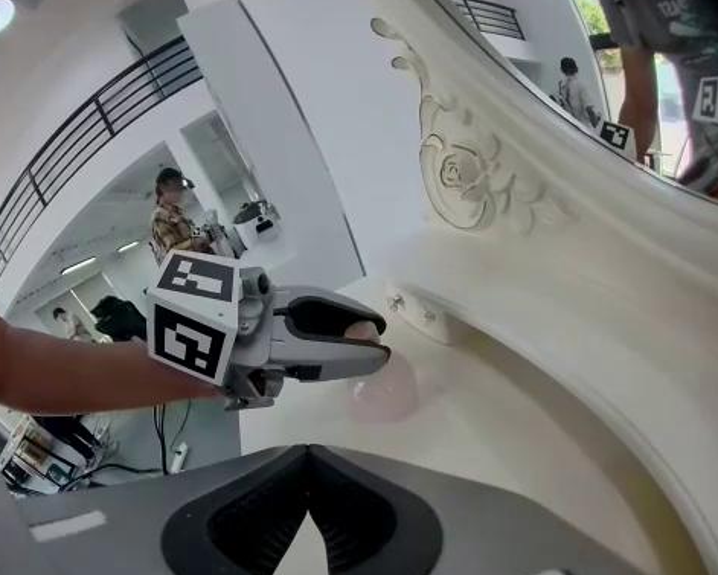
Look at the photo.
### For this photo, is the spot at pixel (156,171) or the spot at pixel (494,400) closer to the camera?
Pretty sure it's the spot at pixel (494,400).

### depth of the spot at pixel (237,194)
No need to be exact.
Around 3941 millimeters.

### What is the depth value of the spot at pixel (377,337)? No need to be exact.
Close to 217 millimeters.

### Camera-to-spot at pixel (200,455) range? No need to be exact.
995 millimeters or so.

